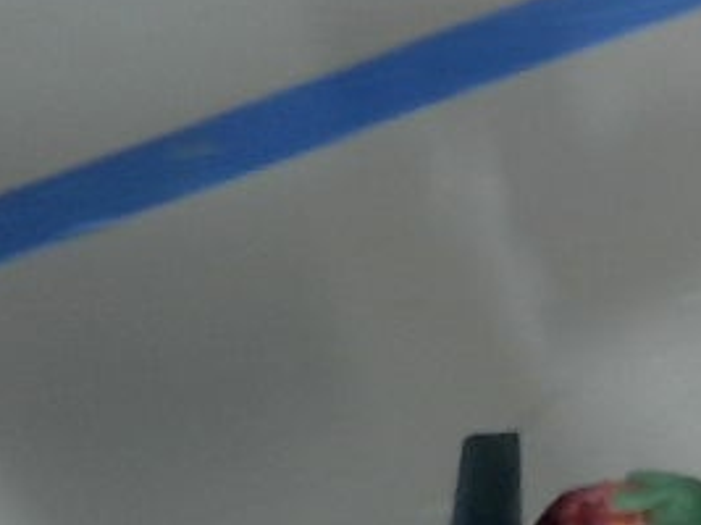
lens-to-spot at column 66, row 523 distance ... 21.3 centimeters
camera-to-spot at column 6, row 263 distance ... 19.5 centimeters
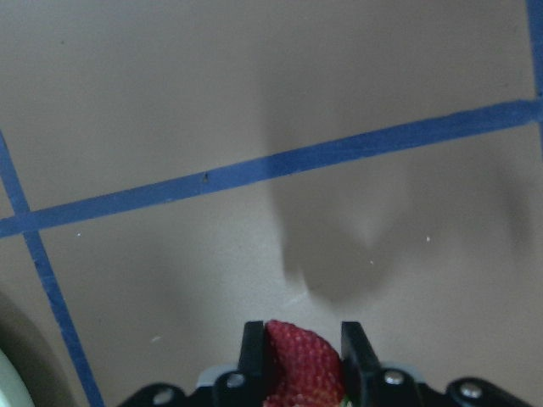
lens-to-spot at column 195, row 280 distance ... 18.4 centimeters
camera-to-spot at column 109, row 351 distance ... 20.4 centimeters
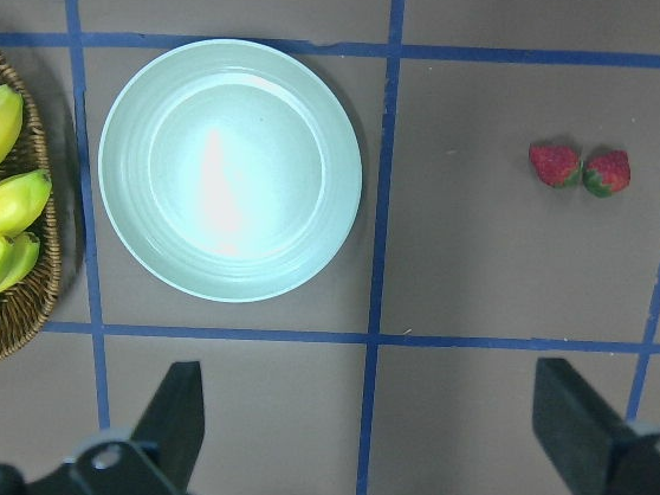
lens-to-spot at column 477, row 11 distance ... 40.3 centimeters
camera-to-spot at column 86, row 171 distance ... 43.7 centimeters
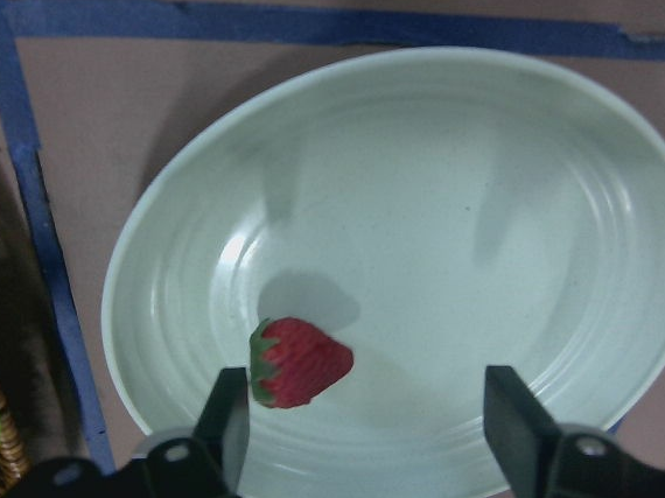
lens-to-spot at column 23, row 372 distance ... 21.1 centimeters
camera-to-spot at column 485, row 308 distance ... 20.4 centimeters
